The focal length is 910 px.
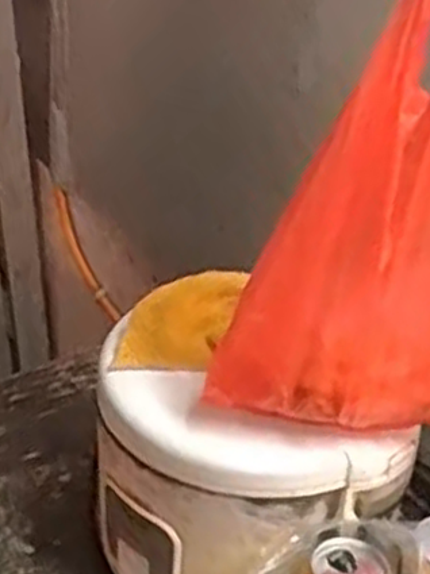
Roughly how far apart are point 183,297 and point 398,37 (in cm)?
28.9

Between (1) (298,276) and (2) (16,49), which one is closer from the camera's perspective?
(1) (298,276)

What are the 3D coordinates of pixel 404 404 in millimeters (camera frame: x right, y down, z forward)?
(128, 80, 623)

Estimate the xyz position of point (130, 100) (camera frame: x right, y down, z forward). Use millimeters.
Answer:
(-151, -331, 1636)

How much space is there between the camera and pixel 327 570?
65.8cm

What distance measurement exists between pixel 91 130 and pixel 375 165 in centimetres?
118.4

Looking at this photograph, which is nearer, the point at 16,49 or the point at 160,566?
the point at 160,566

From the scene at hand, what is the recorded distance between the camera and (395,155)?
526mm

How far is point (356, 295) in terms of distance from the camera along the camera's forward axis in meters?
0.575

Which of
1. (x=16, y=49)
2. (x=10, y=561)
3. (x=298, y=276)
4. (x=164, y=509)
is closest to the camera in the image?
(x=298, y=276)

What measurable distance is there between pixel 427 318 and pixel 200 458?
0.195 meters

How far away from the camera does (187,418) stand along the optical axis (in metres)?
0.671

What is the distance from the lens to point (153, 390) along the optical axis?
27.31 inches

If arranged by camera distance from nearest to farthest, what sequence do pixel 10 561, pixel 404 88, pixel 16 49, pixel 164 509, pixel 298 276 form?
pixel 404 88 < pixel 298 276 < pixel 164 509 < pixel 10 561 < pixel 16 49

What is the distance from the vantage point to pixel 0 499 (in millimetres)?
914

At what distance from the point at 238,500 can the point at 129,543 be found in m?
0.127

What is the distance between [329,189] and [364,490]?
25.8 centimetres

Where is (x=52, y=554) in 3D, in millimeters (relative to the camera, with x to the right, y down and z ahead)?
(-156, 257, 853)

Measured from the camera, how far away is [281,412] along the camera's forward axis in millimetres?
631

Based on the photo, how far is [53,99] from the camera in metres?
1.625

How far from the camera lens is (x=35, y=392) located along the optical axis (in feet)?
4.018

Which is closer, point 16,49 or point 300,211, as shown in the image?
point 300,211

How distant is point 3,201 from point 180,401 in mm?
1199
